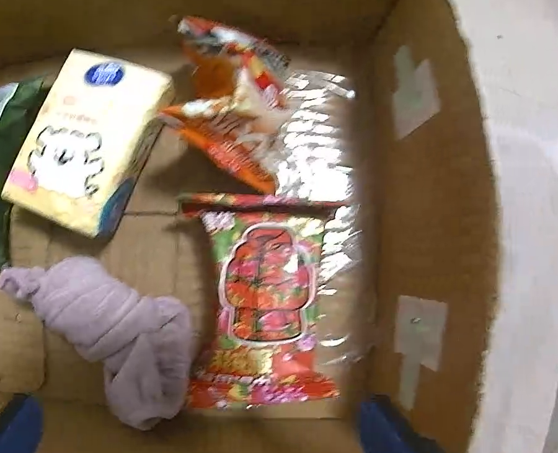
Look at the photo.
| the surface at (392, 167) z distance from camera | 20.4 centimeters |
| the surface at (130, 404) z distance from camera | 14.6 centimeters |
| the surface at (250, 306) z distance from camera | 17.2 centimeters |
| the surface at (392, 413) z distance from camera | 9.5 centimeters |
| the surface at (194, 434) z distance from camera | 17.0 centimeters |
